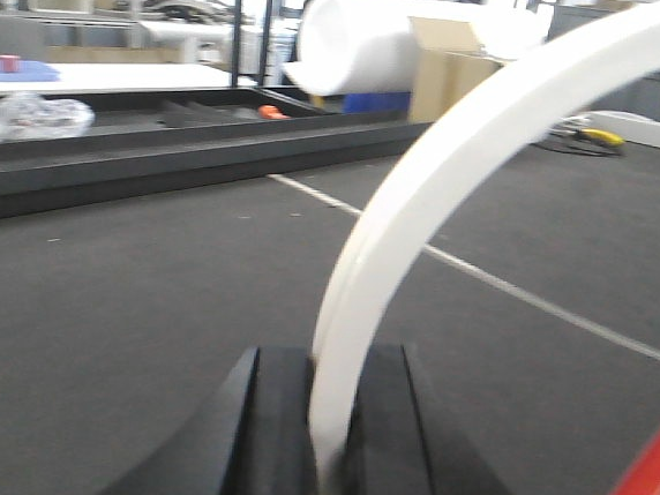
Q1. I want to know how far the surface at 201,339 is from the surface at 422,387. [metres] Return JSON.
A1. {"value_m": 0.63}

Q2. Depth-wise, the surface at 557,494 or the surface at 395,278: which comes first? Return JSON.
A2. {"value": "surface at 395,278"}

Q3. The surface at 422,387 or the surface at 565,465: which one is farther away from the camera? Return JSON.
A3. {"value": "surface at 565,465"}

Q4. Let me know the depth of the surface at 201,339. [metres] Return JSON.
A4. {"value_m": 0.70}

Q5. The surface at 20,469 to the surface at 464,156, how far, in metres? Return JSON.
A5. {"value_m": 0.56}

